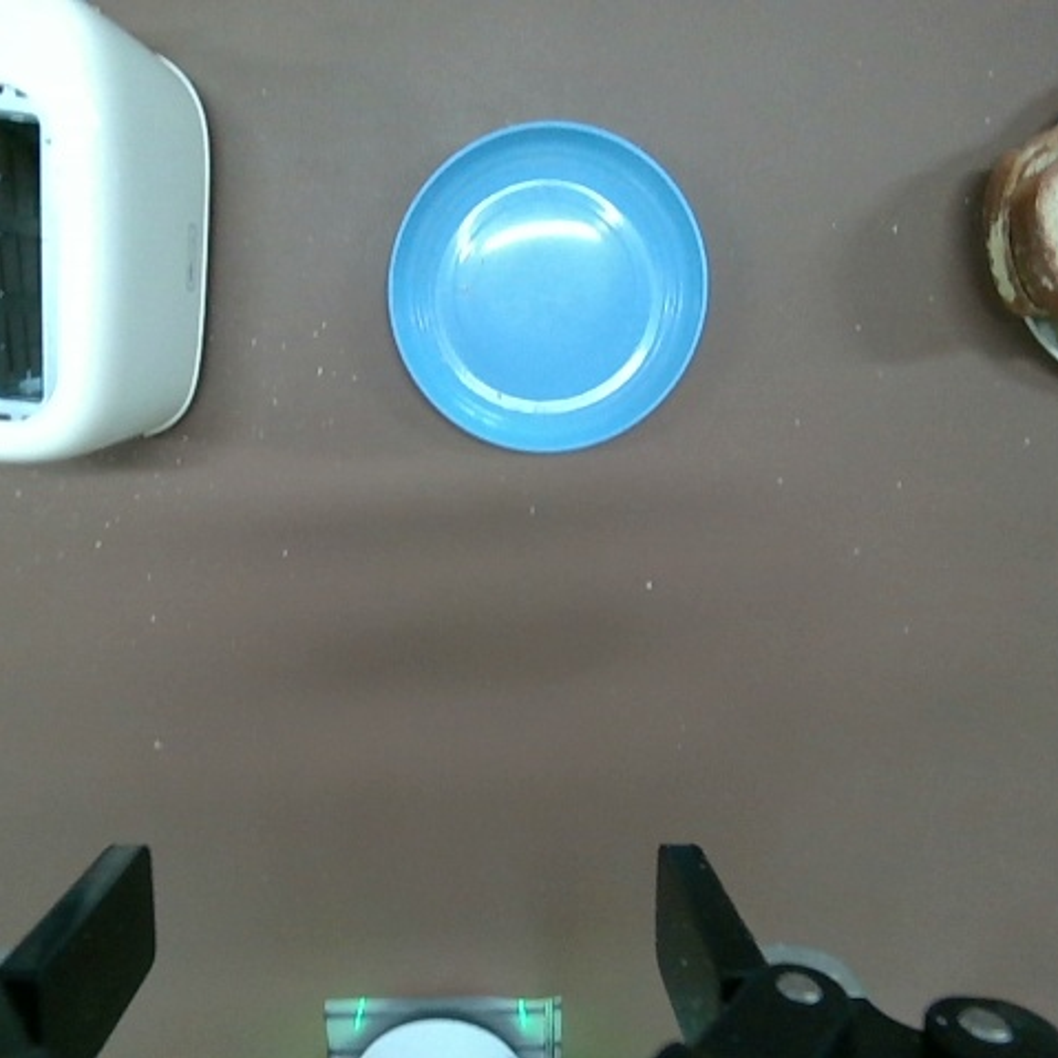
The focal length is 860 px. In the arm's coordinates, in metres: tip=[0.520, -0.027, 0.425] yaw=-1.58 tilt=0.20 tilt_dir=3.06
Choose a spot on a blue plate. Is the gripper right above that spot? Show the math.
Blue plate: pixel (551, 274)
Going straight down, the gripper lands at: (455, 450)
Error right in the image ≈ 0.063 m
Error up in the image ≈ 0.112 m
Image right, in the arm's axes = (cos(yaw), sin(yaw)) = (cos(-1.58), sin(-1.58)) = (-0.009, -1.000)
Image up, in the arm's axes = (-sin(yaw), cos(yaw)) = (1.000, -0.009)
Move = error right × image right + error up × image up = 0.063 × (-0.009, -1.000) + 0.112 × (1.000, -0.009) = (0.111, -0.064) m
Target = tip + move = (0.520, -0.027) + (0.111, -0.064) = (0.631, -0.091) m
Distance to move = √(0.111² + (-0.064)²) = 0.128 m
Lined up (within 0.02 m)? 0.128 ≥ 0.02, so no
